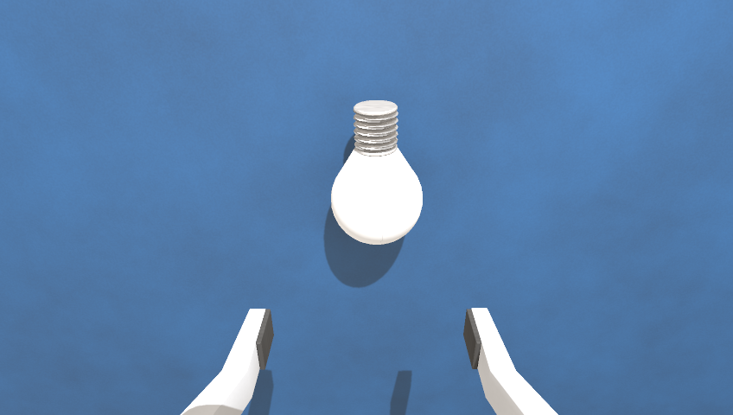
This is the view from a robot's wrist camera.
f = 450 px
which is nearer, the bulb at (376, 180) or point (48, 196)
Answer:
Looks like the bulb at (376, 180).
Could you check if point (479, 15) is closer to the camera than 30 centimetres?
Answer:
Yes.
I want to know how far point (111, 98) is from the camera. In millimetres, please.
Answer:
Roughly 182 millimetres.
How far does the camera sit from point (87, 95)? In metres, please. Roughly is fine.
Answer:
Roughly 0.18 metres from the viewpoint.
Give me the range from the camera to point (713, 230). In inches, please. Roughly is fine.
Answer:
Looks like 9 inches.
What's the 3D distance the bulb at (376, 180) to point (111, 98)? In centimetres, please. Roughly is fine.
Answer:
About 11 centimetres.
